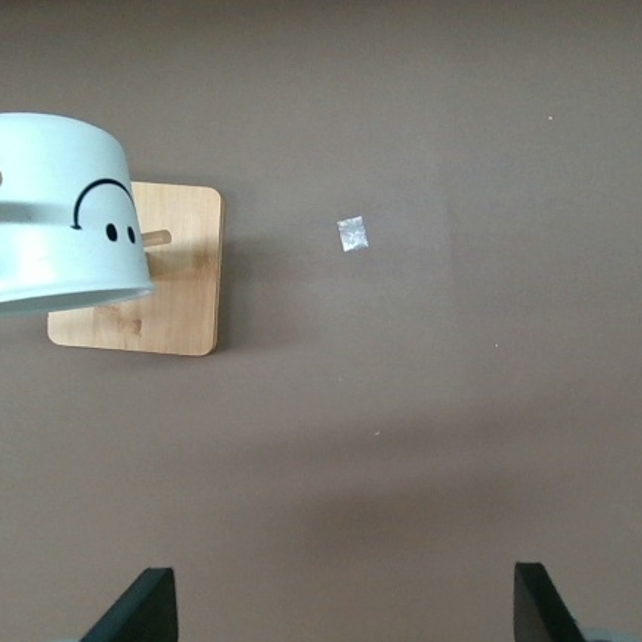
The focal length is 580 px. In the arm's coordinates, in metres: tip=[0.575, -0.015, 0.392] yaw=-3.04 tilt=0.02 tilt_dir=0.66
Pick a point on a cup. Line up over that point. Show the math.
Cup: at (43, 243)
Spot straight below the gripper: (381, 384)
Gap right in the picture ≈ -0.152 m
Gap up in the picture ≈ 0.111 m
Picture right, in the arm's axes = (cos(yaw), sin(yaw)) = (cos(-3.04), sin(-3.04)) = (-0.995, -0.101)
Picture up, in the arm's axes = (-sin(yaw), cos(yaw)) = (0.101, -0.995)
Move = gap right · picture right + gap up · picture up = -0.152 · (-0.995, -0.101) + 0.111 · (0.101, -0.995) = (0.162, -0.095) m
Target = tip + move = (0.575, -0.015) + (0.162, -0.095) = (0.737, -0.110) m
Distance to move = √(0.162² + (-0.095)²) = 0.188 m
Lined up before the move (within 0.02 m)? 0.188 ≥ 0.02, so no
